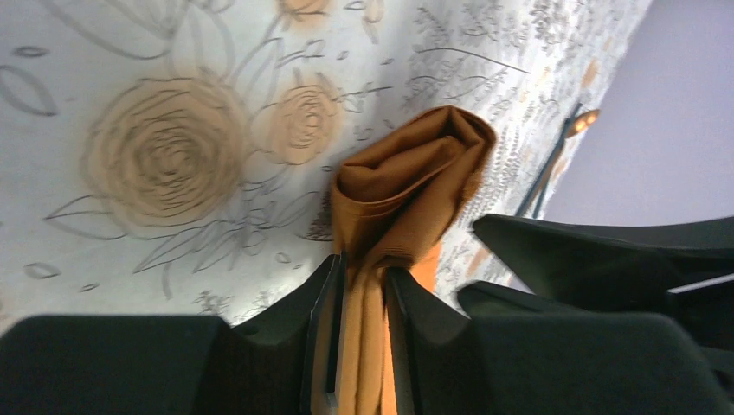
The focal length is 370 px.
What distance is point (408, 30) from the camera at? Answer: Estimated at 138 millimeters.
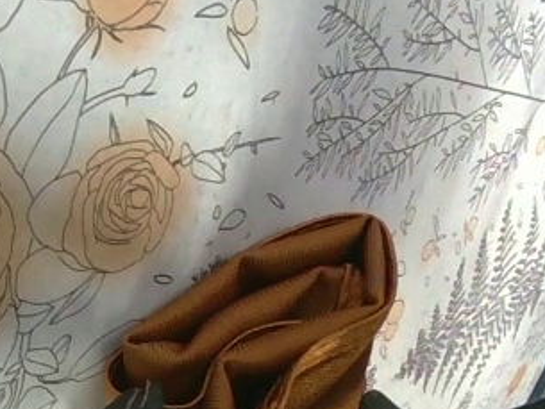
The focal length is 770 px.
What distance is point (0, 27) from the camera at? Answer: Estimated at 114 millimeters.
